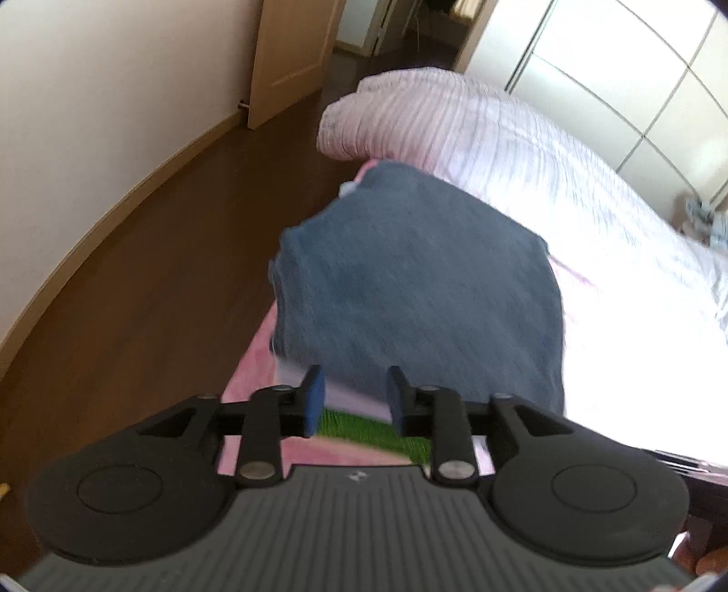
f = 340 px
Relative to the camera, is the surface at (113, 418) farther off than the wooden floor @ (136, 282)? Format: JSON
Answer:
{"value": false}
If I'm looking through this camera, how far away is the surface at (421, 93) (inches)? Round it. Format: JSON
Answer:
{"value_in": 24}
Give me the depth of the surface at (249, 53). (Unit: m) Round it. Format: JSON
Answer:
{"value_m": 1.11}
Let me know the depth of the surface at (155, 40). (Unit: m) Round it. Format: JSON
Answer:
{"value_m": 0.66}
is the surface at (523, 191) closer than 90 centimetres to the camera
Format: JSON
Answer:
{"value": true}
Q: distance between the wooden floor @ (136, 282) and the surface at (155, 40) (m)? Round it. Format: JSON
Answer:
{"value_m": 0.75}
